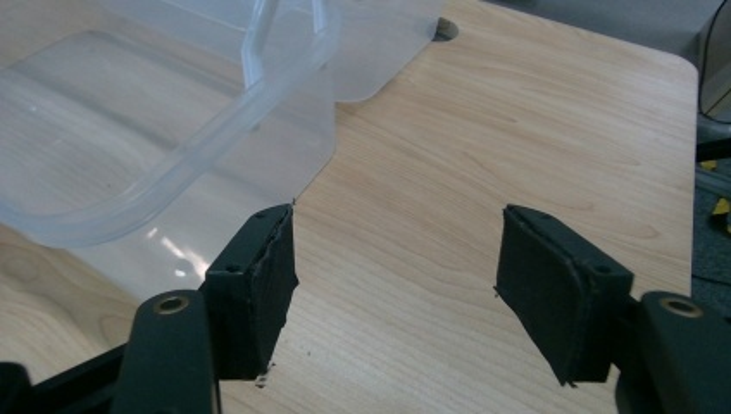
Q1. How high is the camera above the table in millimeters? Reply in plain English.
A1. The camera is at 210 millimeters.

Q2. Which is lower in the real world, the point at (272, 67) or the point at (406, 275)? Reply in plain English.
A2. The point at (406, 275) is lower.

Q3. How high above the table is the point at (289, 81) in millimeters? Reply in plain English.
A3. It's 95 millimeters up.

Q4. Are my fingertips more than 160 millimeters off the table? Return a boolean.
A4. False.

